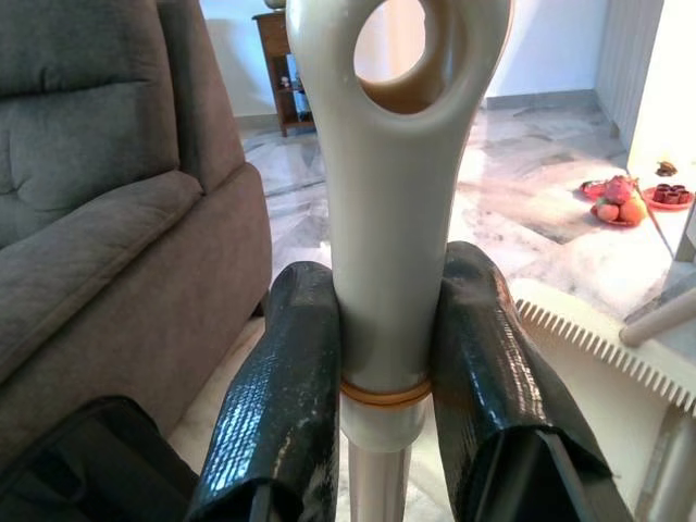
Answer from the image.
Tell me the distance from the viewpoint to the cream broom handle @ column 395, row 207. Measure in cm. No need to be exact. 7 cm
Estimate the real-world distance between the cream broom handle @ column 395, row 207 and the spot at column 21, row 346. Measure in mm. 675 mm
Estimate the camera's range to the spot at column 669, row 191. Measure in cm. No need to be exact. 152 cm
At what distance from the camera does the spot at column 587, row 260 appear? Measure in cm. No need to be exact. 136 cm
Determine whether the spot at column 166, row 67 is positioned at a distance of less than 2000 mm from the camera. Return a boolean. true
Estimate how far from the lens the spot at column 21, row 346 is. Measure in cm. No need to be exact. 57 cm
